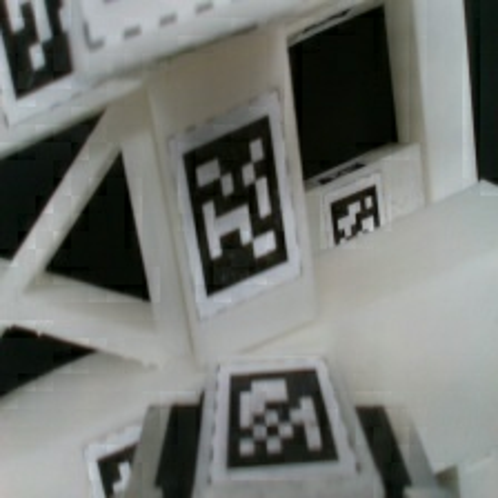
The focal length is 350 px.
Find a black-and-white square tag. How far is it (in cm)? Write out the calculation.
Pixel: (236, 205)
Edges: (183, 213), (289, 198)
Span in pixels = √((289 - 183)² + (213 - 198)²) = 107 px
Real span ≈ 2.4 cm
Distance from the camera = focal length · real span / span in pixels = 350 · 2.4 / 107 = 7.9 cm
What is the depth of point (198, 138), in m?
0.078
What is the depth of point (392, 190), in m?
0.148
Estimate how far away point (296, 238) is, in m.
0.081
